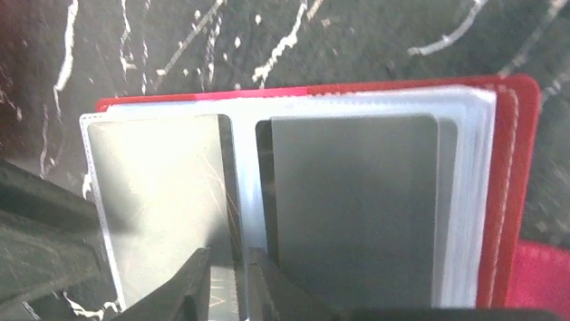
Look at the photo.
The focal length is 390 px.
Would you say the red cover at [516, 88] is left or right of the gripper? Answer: right
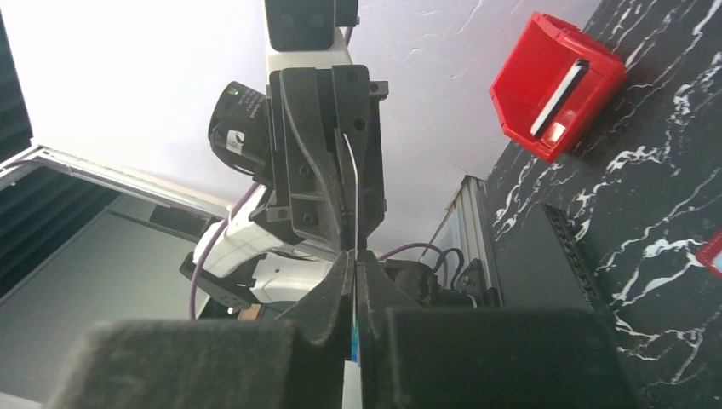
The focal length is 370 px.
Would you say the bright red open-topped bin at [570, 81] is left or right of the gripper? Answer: right
